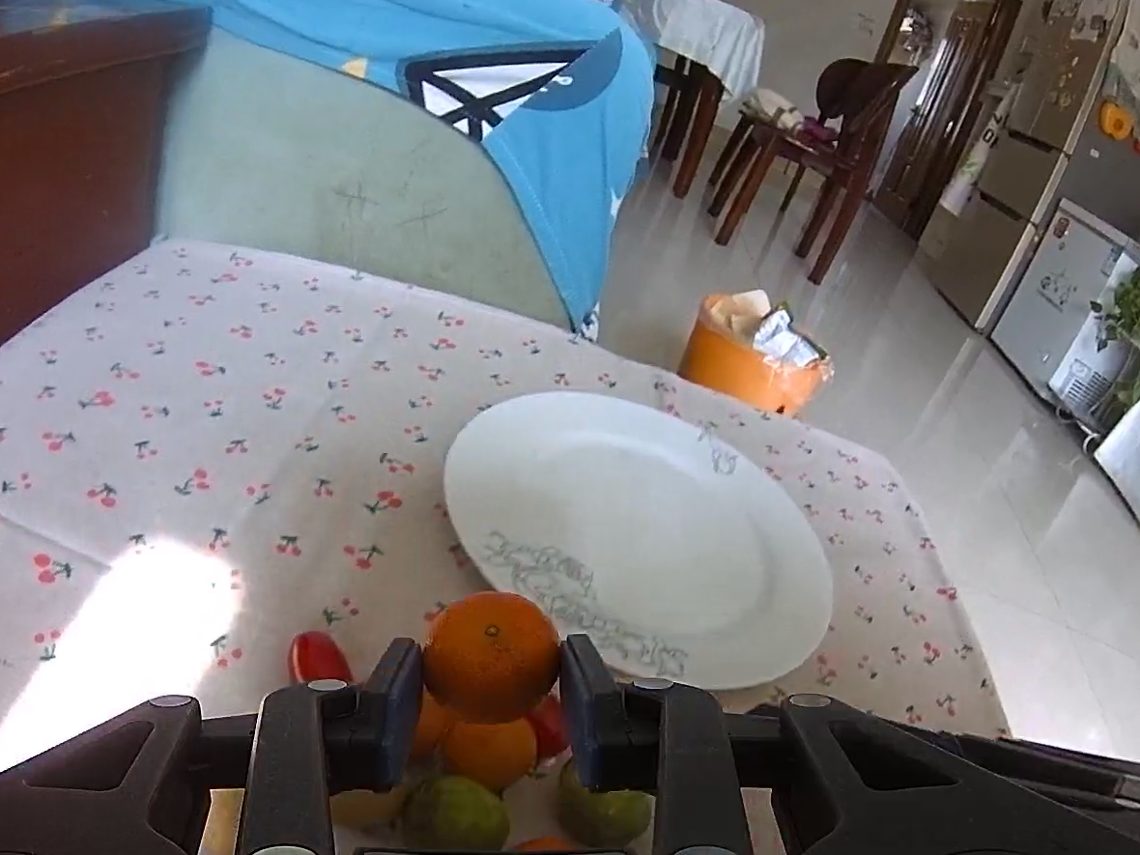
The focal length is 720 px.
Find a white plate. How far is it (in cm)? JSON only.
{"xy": [641, 527], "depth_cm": 36.2}
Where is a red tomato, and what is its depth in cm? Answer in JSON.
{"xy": [317, 657], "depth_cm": 23.7}
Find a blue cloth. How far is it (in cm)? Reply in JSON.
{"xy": [399, 53], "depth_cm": 38.9}
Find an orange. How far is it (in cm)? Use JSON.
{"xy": [491, 654], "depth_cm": 13.9}
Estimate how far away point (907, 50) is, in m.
3.734
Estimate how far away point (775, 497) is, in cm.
39.7
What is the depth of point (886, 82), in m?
1.800
